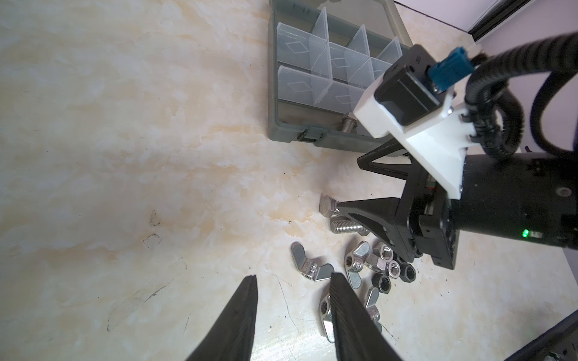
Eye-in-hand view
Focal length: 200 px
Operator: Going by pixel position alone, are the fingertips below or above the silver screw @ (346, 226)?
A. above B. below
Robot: B
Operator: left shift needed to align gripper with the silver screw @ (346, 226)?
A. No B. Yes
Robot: A
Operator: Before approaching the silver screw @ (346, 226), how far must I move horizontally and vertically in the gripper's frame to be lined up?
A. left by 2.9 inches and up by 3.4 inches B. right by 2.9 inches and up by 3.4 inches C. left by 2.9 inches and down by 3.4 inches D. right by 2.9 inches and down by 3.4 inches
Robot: D
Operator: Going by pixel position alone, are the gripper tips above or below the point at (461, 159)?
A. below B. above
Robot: A
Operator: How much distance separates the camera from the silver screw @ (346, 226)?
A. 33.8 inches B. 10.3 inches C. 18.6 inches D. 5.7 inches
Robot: B
